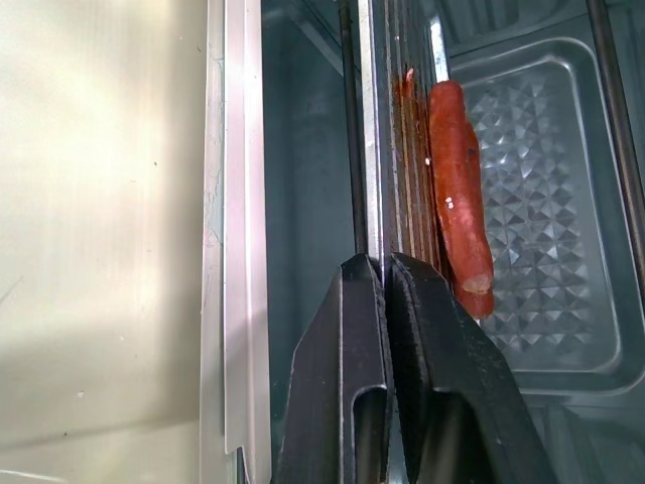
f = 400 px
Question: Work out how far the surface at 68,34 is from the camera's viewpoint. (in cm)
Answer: 14.2 cm

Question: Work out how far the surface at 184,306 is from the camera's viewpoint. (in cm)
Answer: 14.3 cm

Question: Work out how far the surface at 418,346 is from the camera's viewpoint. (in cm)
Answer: 6.3 cm

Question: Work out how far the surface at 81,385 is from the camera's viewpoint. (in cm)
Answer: 12.5 cm

